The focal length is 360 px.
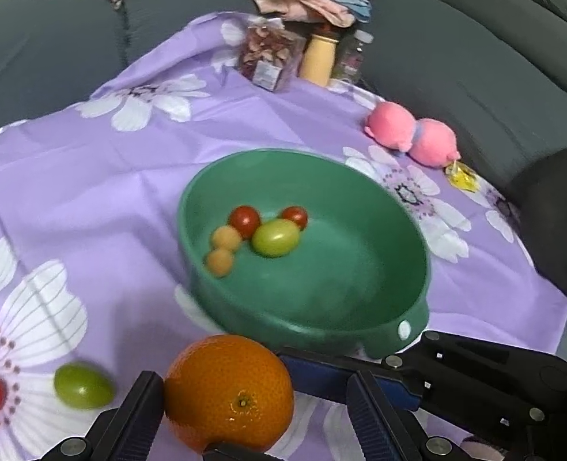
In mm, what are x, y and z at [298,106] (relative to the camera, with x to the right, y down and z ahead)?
(30, -226, 620)

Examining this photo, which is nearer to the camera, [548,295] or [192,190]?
[192,190]

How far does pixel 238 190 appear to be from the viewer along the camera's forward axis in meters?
0.334

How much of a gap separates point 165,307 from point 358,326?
0.162m

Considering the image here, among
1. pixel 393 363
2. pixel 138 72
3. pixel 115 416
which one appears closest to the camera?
pixel 115 416

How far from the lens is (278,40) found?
57.3 centimetres

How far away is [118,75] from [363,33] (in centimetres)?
51.1

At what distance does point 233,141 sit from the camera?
0.421 metres

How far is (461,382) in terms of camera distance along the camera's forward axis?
0.111m

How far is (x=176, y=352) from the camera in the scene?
22.5 cm

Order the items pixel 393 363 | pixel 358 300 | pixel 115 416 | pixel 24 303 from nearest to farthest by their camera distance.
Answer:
1. pixel 115 416
2. pixel 393 363
3. pixel 24 303
4. pixel 358 300

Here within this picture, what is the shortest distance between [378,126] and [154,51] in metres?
0.405

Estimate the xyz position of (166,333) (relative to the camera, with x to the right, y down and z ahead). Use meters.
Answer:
(-0.082, 0.071, 0.233)

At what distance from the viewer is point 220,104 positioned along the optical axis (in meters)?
0.503

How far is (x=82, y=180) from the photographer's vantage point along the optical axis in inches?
13.60

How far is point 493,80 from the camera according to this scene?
62.3 centimetres

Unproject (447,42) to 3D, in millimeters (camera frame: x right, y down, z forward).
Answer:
(372, -437, 666)

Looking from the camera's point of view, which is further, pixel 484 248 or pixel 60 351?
pixel 484 248

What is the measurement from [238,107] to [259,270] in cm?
29.1

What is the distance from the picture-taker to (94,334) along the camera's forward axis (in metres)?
0.227

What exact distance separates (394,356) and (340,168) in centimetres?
24.3

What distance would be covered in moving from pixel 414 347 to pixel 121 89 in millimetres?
578
